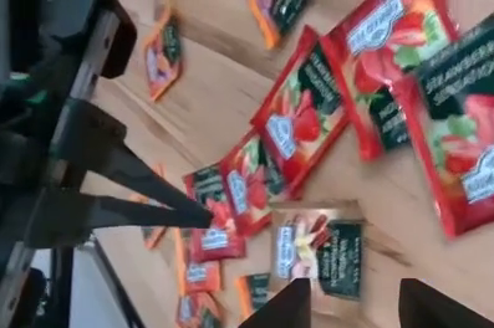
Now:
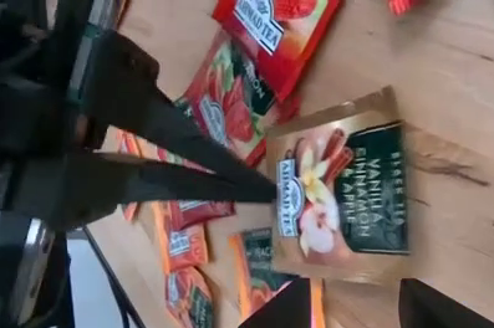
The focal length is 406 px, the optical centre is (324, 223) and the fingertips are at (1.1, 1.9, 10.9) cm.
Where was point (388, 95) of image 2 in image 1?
[358, 202]
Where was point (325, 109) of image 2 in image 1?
[318, 201]
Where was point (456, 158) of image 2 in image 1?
[394, 247]
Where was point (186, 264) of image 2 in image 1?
[200, 289]
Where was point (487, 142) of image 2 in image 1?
[411, 242]
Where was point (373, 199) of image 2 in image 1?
[341, 264]
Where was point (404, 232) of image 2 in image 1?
[358, 287]
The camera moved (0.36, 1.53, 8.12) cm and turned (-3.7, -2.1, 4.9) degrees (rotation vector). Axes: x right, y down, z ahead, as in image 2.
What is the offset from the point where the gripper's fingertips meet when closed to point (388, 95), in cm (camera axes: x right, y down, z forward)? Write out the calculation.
In image 1: (358, 202)
Lens distortion: small
Corrected for the turn = (358, 202) rotated by (3.7, 2.1, -4.9) degrees = (370, 172)
Parallax in y = 172 − 95 = 77 px
Pixels from centre = 172 − 223 = -51 px
Depth = (focal length × move down − pixels from centre × move ahead) / parallax = (406 × 1.53 − (-51) × 8.12) / 77 = (621.18 − (-414.12)) / 77 = 1035.3 / 77 = 13.4 cm
Right of the camera = (x − centre x) × depth / focal length = (388 − 324) × 13.4 / 406 = 2.1 cm
Down from the camera = (y − centre y) × depth / focal length = (95 − 223) × 13.4 / 406 = -4.2 cm
From the fingertips = (right, down, depth) − fingertips = (2.1, -4.2, 13.4) − (1.1, 1.9, 10.9) = (1.0, -6.1, 2.5) cm
Would closing now pinch that exact spot? no
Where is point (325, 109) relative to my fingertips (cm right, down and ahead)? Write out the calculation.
In image 1: (318, 201)
Lens distortion: small
Corrected for the turn = (318, 201) rotated by (3.7, 2.1, -4.9) degrees = (330, 175)
Parallax in y = 175 − 109 = 66 px
Pixels from centre = 175 − 223 = -48 px
Depth = (focal length × move down − pixels from centre × move ahead) / parallax = (406 × 1.53 − (-48) × 8.12) / 66 = (621.18 − (-389.76)) / 66 = 1010.94 / 66 = 15.3 cm
Right of the camera = (x − centre x) × depth / focal length = (325 − 324) × 15.3 / 406 = 0.0 cm
Down from the camera = (y − centre y) × depth / focal length = (109 − 223) × 15.3 / 406 = -4.3 cm
From the fingertips = (right, down, depth) − fingertips = (0.0, -4.3, 15.3) − (1.1, 1.9, 10.9) = (-1.1, -6.2, 4.4) cm
Would closing now pinch that exact spot? no
